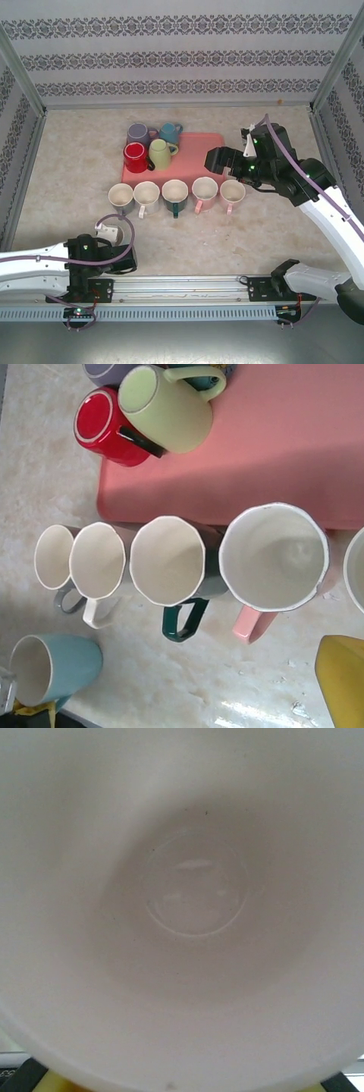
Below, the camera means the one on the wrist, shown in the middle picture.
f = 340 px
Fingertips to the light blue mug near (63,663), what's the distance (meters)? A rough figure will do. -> I'd put it at 0.36 m.
